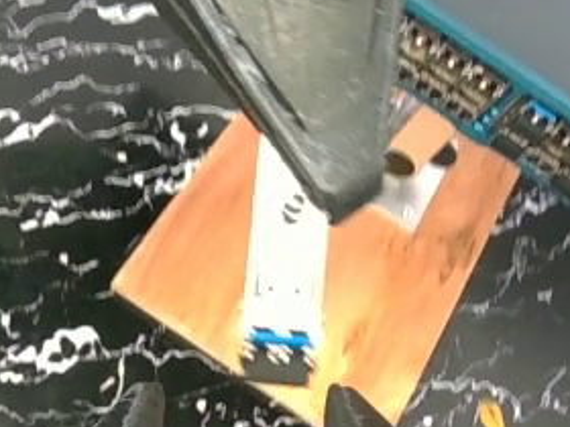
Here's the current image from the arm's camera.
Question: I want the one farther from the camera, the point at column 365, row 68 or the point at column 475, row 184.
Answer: point at column 475, row 184

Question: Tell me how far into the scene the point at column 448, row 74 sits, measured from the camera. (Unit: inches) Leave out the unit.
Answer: 12.1

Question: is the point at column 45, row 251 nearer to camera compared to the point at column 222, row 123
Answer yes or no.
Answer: yes

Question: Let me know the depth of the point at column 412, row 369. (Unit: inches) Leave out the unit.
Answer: 23.0

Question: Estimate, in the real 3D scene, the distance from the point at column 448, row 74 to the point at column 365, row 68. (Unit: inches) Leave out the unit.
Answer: 6.8

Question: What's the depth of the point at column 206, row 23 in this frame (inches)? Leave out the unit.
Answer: 5.8

